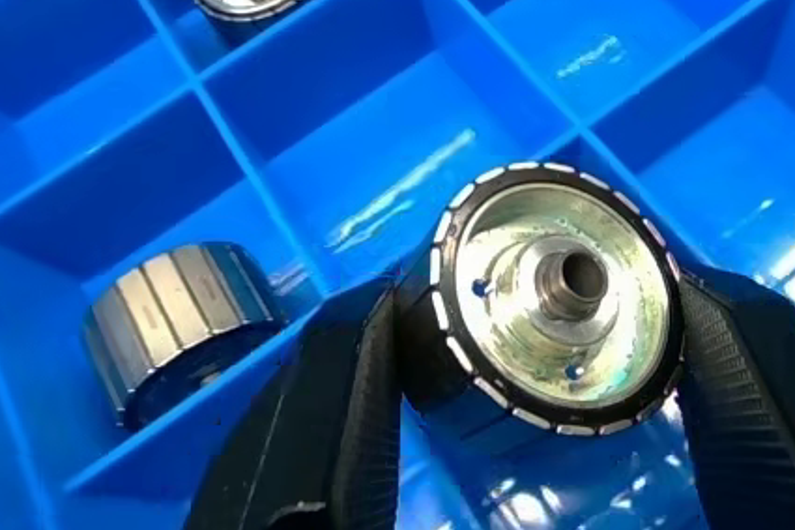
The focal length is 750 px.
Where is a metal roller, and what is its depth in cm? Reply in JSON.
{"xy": [184, 315], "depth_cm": 13.0}
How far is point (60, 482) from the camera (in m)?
0.11
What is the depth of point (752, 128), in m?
0.16
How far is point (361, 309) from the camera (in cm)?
9.5
